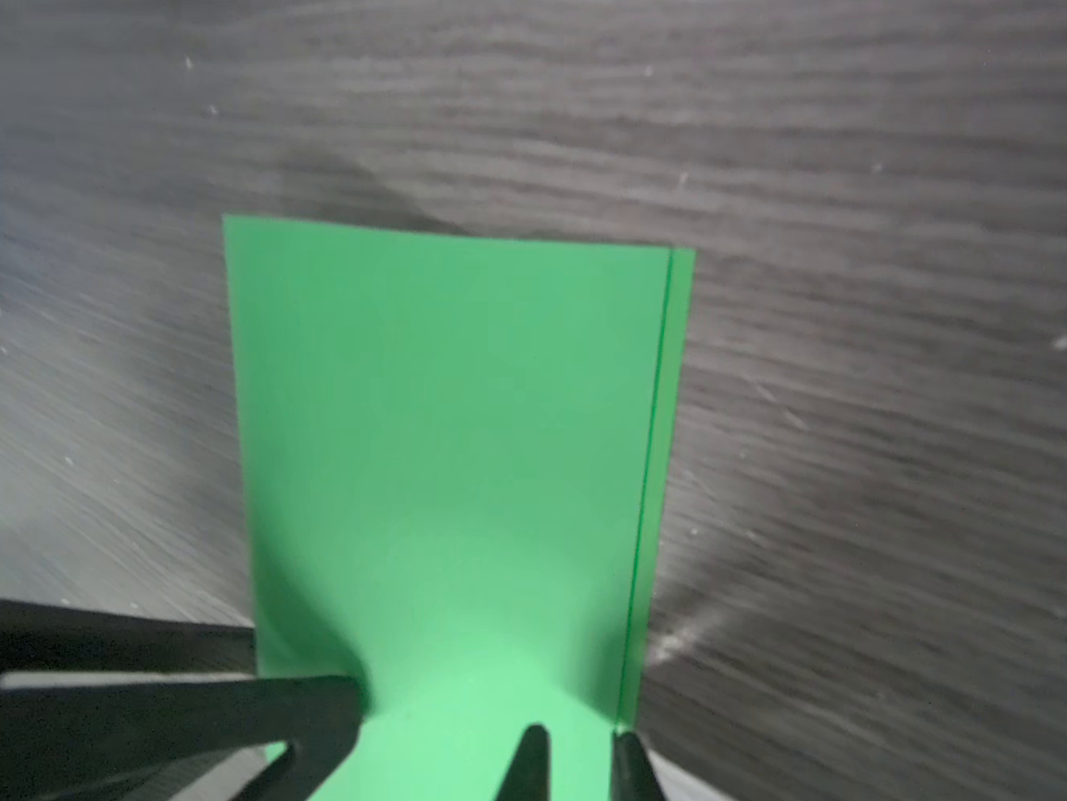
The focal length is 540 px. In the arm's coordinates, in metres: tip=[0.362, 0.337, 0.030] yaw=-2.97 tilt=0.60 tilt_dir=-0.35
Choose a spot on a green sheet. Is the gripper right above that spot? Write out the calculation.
Green sheet: at (458, 376)
Spot straight below the gripper: (596, 732)
Offset right in the picture ≈ -0.027 m
Offset up in the picture ≈ 0.061 m
Picture right, in the arm's axes = (cos(yaw), sin(yaw)) = (cos(-2.97), sin(-2.97)) = (-0.985, -0.171)
Picture up, in the arm's axes = (-sin(yaw), cos(yaw)) = (0.171, -0.985)
Move = offset right × picture right + offset up × picture up = -0.027 × (-0.985, -0.171) + 0.061 × (0.171, -0.985) = (0.037, -0.055) m
Goal = tip + move = (0.362, 0.337) + (0.037, -0.055) = (0.399, 0.282) m
Length of the move = √(0.037² + (-0.055)²) = 0.066 m
Lined up (within 0.02 m)? 0.066 ≥ 0.02, so no
